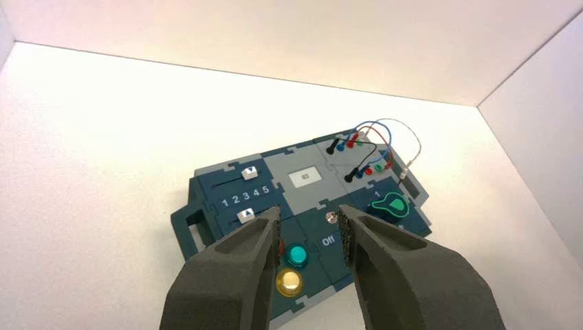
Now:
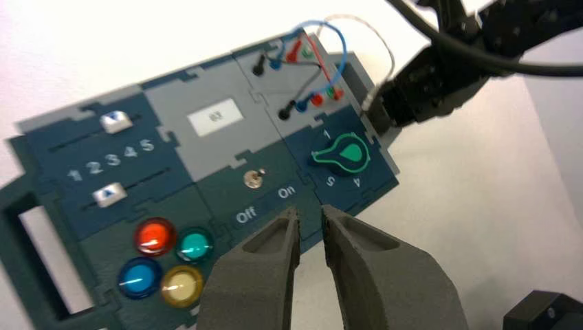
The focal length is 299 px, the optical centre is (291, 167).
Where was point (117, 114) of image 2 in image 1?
[252, 167]
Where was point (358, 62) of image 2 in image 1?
[394, 152]
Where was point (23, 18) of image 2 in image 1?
[179, 118]
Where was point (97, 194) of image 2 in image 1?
[240, 213]
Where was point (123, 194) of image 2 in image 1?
[254, 216]
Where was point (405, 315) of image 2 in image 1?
on the gripper
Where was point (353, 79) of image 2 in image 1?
[392, 162]
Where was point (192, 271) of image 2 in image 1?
[296, 271]
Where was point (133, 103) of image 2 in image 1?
[257, 164]
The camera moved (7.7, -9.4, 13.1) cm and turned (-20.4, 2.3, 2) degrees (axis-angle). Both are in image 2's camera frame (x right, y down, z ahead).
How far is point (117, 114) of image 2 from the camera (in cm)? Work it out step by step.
In image 1: (252, 167)
Lens distortion: small
Without the rotation = (252, 167) rotated by (20.4, -2.3, -2) degrees = (235, 57)
Shift in x = 235 − 117 = 118 px
Pixels from centre = 235 − 291 = -56 px
Depth = (focal length × move right − pixels from centre × move ahead) ÷ shift = (299 × 7.7 − (-56) × 13.1) ÷ 118 = (2302.3 − (-733.6)) ÷ 118 = 3035.9 ÷ 118 = 25.7 cm
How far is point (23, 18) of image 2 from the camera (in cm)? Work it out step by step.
In image 1: (179, 118)
Lens distortion: small
Without the rotation = (179, 118) rotated by (20.4, -2.3, -2) degrees = (145, -1)
Shift in x = 145 − 23 = 122 px
Pixels from centre = 145 − 291 = -146 px
Depth = (focal length × move right − pixels from centre × move ahead) ÷ shift = (299 × 7.7 − (-146) × 13.1) ÷ 122 = (2302.3 − (-1912.6)) ÷ 122 = 4214.9 ÷ 122 = 34.5 cm
